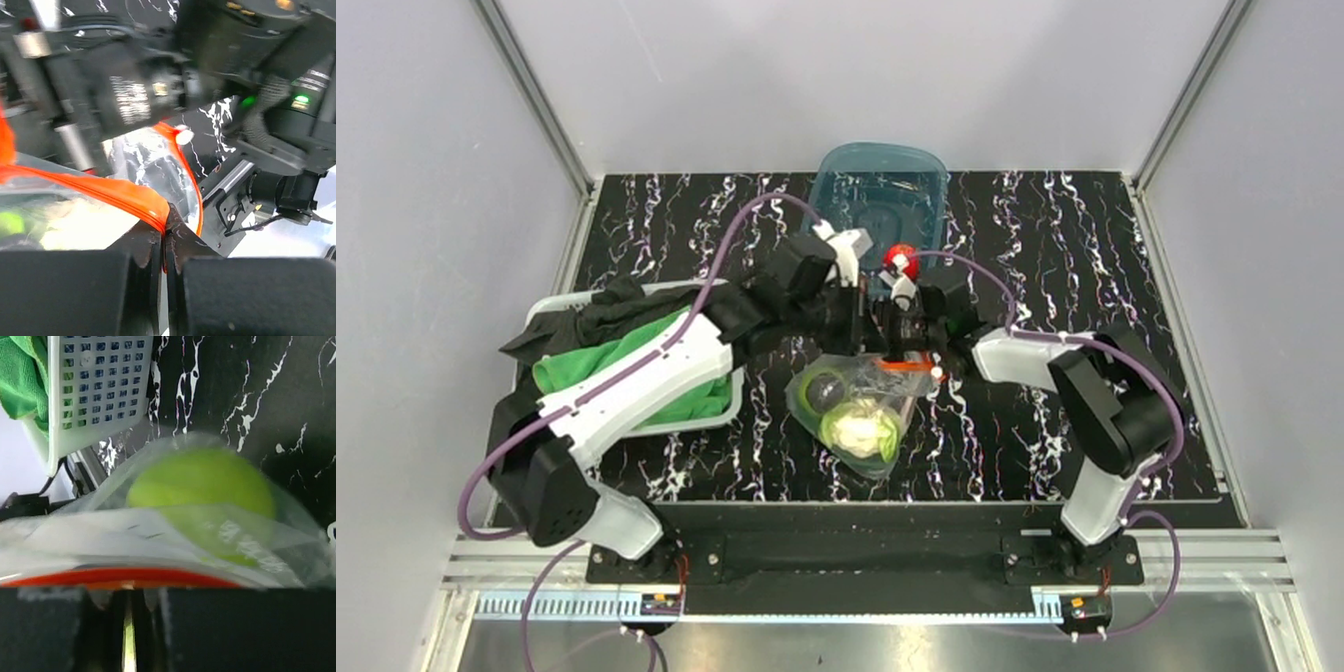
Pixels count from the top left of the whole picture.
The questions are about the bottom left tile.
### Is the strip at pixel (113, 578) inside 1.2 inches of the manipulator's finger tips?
no

